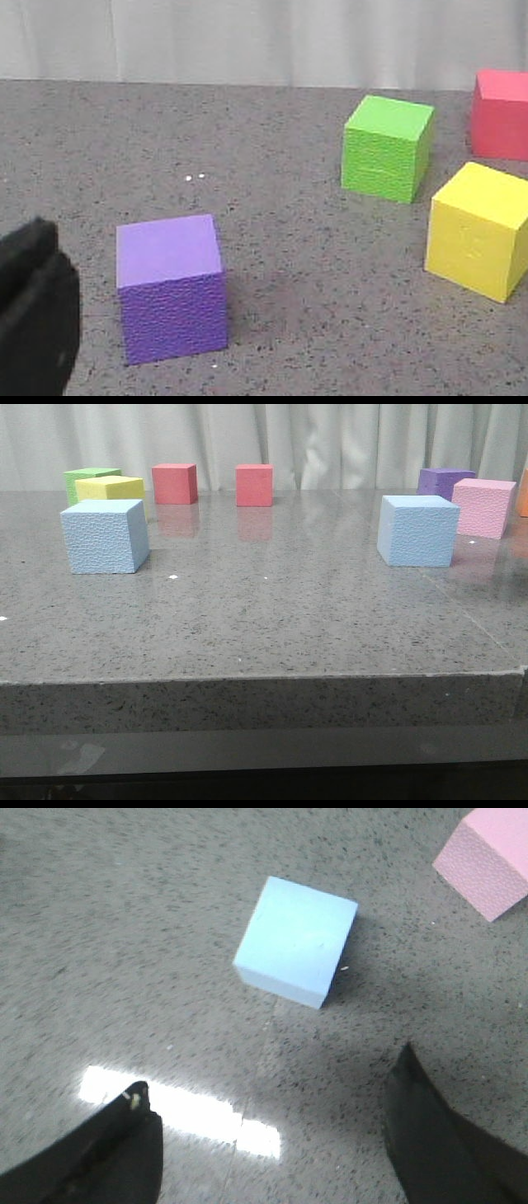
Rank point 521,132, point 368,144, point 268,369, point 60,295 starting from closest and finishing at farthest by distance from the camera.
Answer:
point 60,295 < point 268,369 < point 368,144 < point 521,132

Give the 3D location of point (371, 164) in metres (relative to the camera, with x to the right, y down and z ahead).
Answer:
(0.085, -0.026, 0.595)

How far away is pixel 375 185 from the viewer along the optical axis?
60.6 centimetres

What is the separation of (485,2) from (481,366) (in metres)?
0.398

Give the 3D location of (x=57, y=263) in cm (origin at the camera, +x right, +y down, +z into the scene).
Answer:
(-2.6, 0.8, 9.9)

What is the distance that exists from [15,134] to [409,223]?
37.2 cm

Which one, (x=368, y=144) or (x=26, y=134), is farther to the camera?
(x=26, y=134)

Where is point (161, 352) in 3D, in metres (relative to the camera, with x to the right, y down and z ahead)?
(-0.060, 0.091, 0.471)

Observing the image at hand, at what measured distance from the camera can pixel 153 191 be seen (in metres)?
0.626

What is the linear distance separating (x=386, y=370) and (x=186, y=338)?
12.2cm

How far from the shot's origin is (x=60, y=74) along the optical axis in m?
0.801

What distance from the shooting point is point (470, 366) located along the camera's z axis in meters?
0.461

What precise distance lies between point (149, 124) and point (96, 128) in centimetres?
4.7

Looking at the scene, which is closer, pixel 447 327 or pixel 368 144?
pixel 447 327

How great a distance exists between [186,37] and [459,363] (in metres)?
0.448

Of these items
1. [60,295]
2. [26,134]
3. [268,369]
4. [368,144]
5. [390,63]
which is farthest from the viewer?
[390,63]

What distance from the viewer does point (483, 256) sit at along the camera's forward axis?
1.622 ft

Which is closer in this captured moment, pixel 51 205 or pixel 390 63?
pixel 51 205

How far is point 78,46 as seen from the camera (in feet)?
2.567

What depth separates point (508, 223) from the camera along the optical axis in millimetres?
472

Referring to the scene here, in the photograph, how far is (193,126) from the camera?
716 millimetres

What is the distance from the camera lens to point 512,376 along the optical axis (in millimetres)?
453

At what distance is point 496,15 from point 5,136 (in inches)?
19.01
